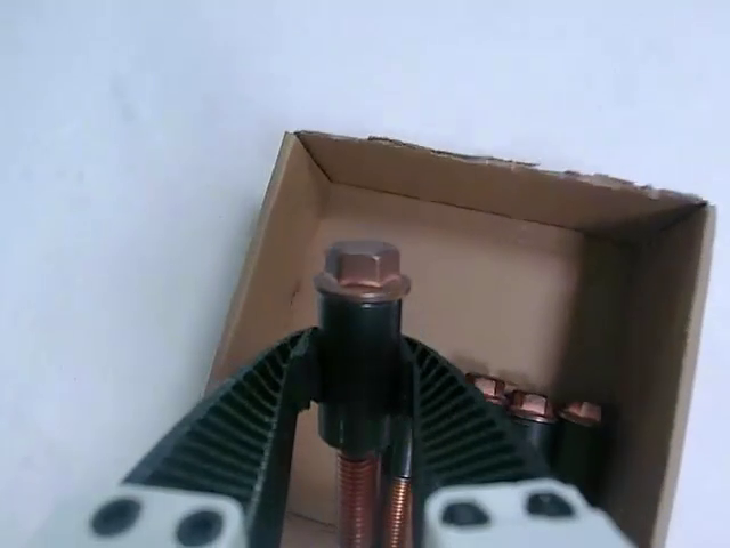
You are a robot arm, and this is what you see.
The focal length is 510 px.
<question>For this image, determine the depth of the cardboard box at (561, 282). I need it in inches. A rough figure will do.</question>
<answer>around 9 inches</answer>
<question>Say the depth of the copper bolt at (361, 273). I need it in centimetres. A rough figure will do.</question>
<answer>around 12 centimetres</answer>
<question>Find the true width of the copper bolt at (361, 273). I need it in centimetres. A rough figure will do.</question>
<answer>around 2 centimetres</answer>
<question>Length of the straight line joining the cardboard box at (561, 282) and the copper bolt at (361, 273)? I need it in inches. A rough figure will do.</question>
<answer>around 5 inches</answer>
